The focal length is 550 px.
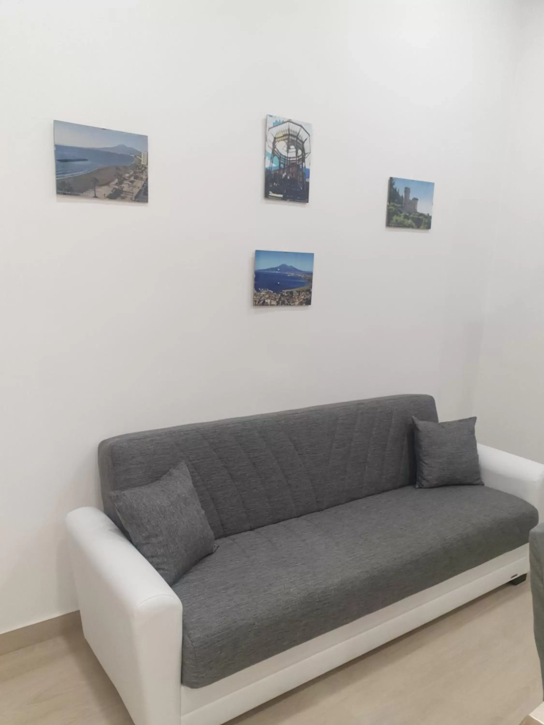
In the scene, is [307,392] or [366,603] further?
[307,392]

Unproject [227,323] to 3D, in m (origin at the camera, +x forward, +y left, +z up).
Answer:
(2.53, 0.21, 0.18)

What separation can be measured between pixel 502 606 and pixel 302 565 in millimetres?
1224

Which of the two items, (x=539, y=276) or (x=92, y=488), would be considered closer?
(x=92, y=488)

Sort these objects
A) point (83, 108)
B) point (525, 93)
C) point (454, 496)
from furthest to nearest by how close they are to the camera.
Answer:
point (525, 93) → point (454, 496) → point (83, 108)

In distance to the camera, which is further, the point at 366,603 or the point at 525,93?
the point at 525,93

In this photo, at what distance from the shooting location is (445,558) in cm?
230

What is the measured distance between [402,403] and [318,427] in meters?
0.60

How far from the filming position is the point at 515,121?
11.2 feet

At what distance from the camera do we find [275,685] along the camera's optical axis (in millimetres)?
1899

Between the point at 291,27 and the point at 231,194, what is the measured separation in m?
0.79

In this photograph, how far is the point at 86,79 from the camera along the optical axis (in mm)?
2014

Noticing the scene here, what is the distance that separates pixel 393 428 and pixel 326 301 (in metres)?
0.75

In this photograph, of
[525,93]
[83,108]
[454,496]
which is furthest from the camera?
[525,93]

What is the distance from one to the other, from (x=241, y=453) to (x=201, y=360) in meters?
0.46

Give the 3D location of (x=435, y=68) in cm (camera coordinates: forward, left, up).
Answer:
(298, -89, 160)

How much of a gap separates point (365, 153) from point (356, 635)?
7.39 ft

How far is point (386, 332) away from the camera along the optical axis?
10.3 feet

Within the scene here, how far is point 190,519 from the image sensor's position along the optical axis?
79.3 inches

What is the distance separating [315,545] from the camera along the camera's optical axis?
220 cm

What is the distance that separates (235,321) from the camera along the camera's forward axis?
8.37 ft

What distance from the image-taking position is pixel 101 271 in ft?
7.11

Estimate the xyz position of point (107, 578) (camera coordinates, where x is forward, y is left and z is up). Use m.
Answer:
(1.72, 0.52, -0.68)
